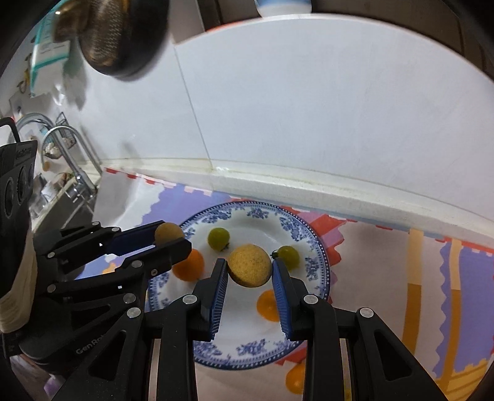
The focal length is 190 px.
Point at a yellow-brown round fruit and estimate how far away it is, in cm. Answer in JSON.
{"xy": [249, 263], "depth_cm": 10.4}
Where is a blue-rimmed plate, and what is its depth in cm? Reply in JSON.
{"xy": [247, 341], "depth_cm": 15.4}
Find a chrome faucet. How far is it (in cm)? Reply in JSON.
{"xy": [86, 185], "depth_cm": 43.9}
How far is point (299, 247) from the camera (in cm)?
21.6
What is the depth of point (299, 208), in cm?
25.5
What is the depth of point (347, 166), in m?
0.20
